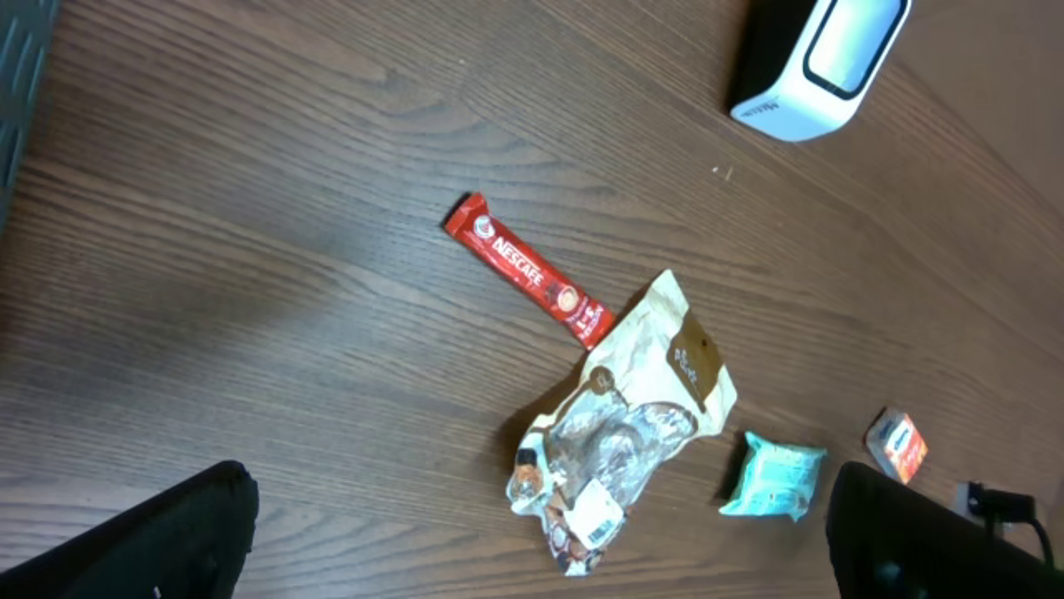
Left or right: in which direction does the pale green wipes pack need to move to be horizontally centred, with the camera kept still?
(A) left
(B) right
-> (A) left
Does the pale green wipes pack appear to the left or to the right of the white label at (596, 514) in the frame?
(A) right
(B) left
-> (A) right
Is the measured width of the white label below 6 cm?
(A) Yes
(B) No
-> (A) Yes
